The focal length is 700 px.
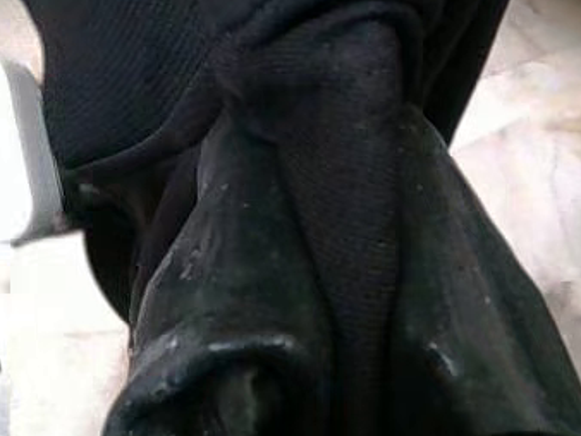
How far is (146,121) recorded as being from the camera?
116 millimetres

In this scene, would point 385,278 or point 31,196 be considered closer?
point 385,278

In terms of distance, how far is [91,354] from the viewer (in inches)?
34.48

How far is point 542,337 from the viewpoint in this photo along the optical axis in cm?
6.1

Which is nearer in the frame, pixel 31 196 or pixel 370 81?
pixel 370 81

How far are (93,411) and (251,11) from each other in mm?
854

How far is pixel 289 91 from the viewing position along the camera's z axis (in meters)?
0.063

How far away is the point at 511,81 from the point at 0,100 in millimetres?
1133

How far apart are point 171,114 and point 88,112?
0.025 metres

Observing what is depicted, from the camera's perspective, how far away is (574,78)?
121.6 cm

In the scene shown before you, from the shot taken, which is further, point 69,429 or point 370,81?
point 69,429

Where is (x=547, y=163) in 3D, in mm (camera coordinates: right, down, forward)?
(402, -86, 1097)

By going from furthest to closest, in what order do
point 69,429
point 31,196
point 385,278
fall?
point 69,429 → point 31,196 → point 385,278

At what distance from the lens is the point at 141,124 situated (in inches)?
4.62

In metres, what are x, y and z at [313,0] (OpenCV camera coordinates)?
(0.002, -0.019, 0.059)

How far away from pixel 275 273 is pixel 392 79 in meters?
0.020

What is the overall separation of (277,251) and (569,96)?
4.077 ft

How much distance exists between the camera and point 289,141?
64mm

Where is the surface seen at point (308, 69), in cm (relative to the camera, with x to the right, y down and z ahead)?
(0.2, -1.3, 6.1)

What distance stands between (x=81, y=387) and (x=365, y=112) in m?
0.866

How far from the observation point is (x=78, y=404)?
847 mm

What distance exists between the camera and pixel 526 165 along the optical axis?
3.575 feet

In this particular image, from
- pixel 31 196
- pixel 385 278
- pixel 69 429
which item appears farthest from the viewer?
pixel 69 429
